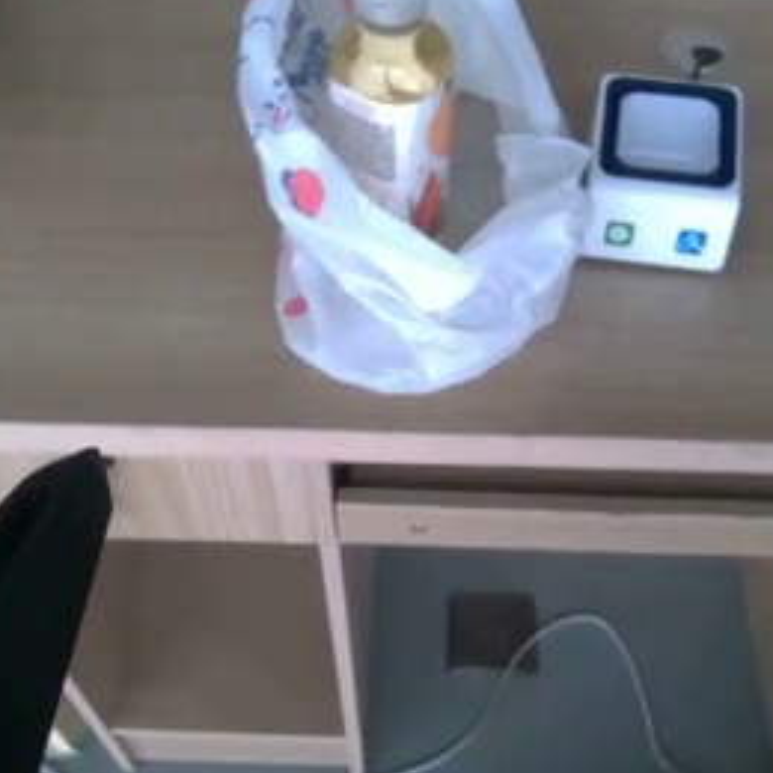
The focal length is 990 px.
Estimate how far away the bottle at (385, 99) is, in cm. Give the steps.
Physical span ≈ 6.6 cm
Opposite edges: (331, 99), (450, 99)
Apparent span = 450 - 331 = 119 px
Distance from the camera = focal length × physical span / apparent span = 990 × 6.6 / 119 = 54.9 cm
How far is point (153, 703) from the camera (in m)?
1.091
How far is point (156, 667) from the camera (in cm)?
111.6
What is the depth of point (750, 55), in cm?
77.0
